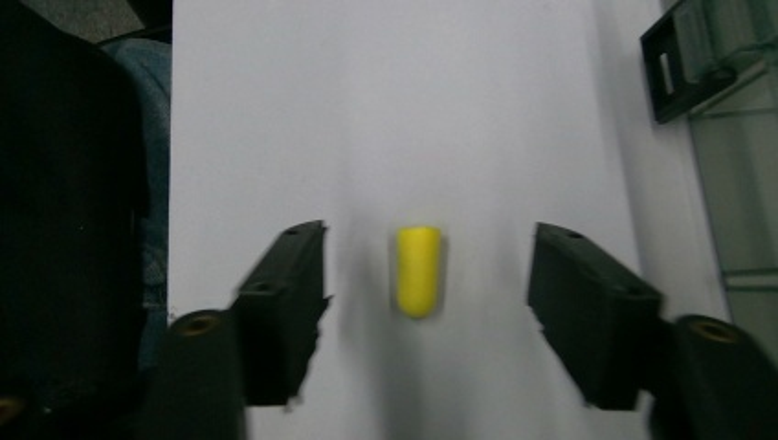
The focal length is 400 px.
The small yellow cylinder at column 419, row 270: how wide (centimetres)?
1.1 centimetres.
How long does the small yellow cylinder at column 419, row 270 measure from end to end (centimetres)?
2.5 centimetres.
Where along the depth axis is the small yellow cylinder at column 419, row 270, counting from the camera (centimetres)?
10.9 centimetres.
